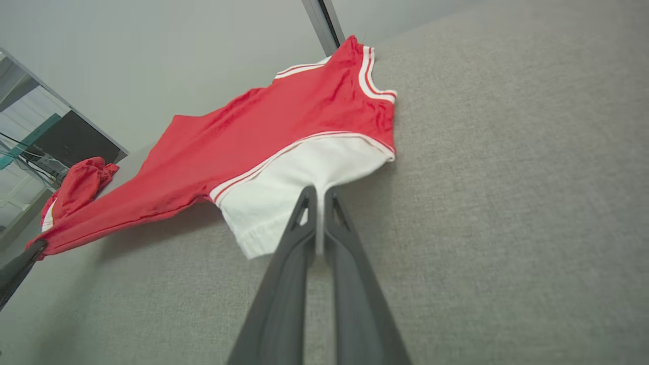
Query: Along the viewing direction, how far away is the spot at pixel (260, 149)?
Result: 0.275 meters
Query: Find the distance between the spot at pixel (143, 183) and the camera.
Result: 0.318 meters
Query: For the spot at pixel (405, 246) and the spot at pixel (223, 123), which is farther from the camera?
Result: The spot at pixel (223, 123)
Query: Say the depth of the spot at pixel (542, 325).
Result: 0.111 meters
